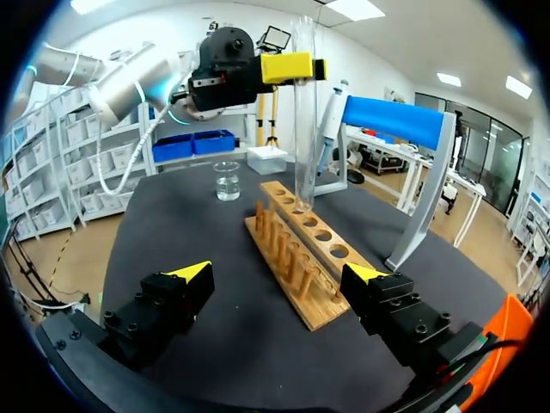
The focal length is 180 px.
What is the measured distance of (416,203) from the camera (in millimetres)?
2076

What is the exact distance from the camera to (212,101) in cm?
18.1

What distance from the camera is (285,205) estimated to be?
0.269 metres

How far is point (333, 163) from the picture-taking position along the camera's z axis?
2.484 metres

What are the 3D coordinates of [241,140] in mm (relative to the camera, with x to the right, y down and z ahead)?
(-453, -738, 2123)

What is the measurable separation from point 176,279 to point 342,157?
494 mm

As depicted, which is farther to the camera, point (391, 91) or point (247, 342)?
point (391, 91)

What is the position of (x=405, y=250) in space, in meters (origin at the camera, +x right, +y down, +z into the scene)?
(0.207, 0.082, 0.236)

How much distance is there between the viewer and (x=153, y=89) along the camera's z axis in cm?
21.3

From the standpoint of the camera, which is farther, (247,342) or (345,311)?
(345,311)

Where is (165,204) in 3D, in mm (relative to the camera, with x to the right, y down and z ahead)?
(-298, 10, 412)

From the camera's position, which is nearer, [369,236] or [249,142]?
[369,236]

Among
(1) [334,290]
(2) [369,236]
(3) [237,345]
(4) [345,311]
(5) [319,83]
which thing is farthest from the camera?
(5) [319,83]

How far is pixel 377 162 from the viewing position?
9.642 ft

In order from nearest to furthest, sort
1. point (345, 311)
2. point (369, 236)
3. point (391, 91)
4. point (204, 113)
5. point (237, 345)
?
point (237, 345) → point (345, 311) → point (204, 113) → point (369, 236) → point (391, 91)

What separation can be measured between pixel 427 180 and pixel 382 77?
14.561ft

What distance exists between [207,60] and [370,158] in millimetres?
3429

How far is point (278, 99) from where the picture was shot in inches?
89.49

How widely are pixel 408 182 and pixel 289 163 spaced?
1461 mm

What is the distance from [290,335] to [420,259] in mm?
287

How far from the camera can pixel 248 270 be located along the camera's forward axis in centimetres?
25.9

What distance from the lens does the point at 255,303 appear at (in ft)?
0.690

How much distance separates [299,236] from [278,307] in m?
0.157
